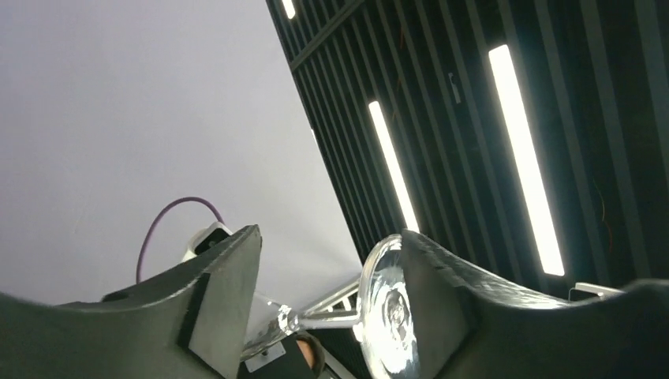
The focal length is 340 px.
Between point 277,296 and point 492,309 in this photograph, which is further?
point 277,296

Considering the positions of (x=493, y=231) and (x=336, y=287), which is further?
(x=493, y=231)

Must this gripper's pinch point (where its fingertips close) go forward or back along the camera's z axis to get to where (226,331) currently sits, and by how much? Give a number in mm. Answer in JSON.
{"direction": "back", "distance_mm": 48}

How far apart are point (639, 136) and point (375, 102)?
1437 millimetres

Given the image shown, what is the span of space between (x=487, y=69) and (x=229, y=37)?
1.220m

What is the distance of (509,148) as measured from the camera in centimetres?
166.5

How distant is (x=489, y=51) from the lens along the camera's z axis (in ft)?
5.021

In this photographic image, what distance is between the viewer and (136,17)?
775mm

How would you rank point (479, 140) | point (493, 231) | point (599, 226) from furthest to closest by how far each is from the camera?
point (493, 231) → point (479, 140) → point (599, 226)

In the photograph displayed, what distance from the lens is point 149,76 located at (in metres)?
0.785

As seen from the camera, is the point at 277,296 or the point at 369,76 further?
the point at 369,76

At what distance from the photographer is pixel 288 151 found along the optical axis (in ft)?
3.075

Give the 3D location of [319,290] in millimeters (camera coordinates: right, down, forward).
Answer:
(-44, 288, 982)

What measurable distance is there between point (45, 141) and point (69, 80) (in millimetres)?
138

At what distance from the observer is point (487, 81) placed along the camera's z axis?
1.620 metres

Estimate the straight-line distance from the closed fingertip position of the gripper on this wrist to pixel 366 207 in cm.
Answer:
279.4

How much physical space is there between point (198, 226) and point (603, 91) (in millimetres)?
1468

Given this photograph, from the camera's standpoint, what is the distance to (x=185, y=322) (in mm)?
73

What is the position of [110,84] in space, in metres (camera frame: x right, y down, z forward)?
(-0.497, -0.236, 0.750)

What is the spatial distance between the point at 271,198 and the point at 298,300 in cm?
29.6

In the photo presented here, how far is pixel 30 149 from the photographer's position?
0.684 meters

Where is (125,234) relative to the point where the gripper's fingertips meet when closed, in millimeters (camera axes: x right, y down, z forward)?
(-465, 80, 609)

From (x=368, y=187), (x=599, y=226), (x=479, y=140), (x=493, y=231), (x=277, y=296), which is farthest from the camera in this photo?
(x=368, y=187)

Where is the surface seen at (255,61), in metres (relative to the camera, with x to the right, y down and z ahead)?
(-0.210, -0.338, 0.898)

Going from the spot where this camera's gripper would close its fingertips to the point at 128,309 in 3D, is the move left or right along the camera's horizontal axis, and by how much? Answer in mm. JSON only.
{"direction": "left", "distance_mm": 31}

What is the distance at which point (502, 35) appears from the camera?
153.9 cm

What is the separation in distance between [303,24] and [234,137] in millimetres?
2156
